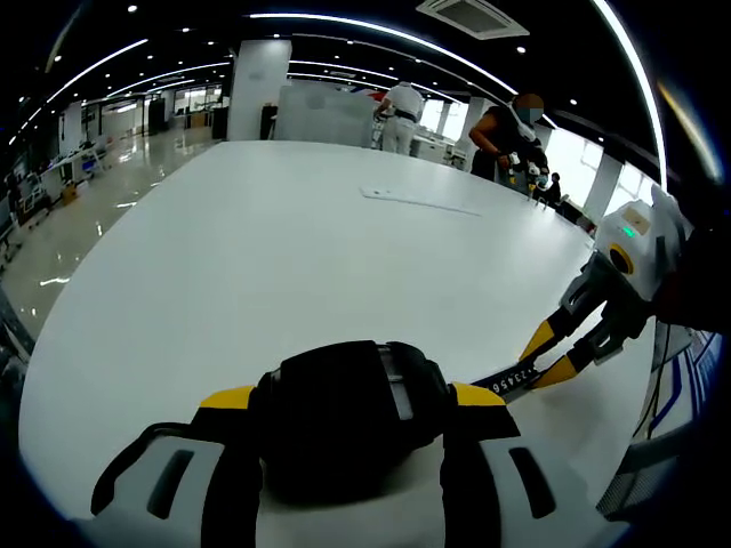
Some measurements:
Tell me how much more distant the surface at 492,235 is than the surface at 330,319.
25.4 centimetres
Tell me how much more distant the surface at 187,168 is than the surface at 198,190.
10.7 centimetres
Tell me how much more distant the surface at 324,145 is than the surface at 154,262.
66.6 centimetres
What's the distance to the surface at 440,257 from the camera position?
33.1 centimetres
